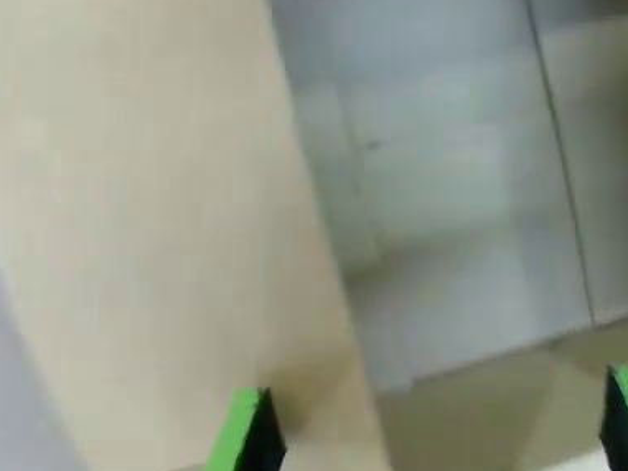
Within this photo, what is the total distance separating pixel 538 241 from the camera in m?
0.287

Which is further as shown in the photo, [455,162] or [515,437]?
[455,162]

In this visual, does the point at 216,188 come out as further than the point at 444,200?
No

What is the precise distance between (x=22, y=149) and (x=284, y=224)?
0.092 meters

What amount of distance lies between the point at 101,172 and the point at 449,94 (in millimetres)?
174

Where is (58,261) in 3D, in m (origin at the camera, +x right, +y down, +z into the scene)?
(-0.081, 0.008, 0.177)

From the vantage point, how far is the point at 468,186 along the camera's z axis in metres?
0.282

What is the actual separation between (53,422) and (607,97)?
35.9cm

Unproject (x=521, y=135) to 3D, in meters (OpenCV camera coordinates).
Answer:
(0.100, -0.048, 0.275)

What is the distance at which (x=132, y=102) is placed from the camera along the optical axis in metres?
0.148

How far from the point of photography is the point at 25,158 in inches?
6.69

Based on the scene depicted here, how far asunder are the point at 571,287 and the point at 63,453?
31.3 cm

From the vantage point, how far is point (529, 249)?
0.945 ft

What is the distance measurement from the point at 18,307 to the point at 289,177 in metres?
0.119

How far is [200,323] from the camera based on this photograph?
16.1 centimetres

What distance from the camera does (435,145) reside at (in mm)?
277

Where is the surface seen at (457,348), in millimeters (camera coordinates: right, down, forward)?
(74, 59, 302)

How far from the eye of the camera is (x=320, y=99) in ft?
0.895

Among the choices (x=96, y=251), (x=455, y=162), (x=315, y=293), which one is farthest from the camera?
(x=455, y=162)

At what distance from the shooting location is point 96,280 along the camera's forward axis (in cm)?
17.2

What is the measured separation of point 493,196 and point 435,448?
12.4 centimetres

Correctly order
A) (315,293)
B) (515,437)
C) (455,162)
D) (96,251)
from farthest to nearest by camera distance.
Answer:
(455,162) → (515,437) → (96,251) → (315,293)

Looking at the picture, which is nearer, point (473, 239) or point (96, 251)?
point (96, 251)
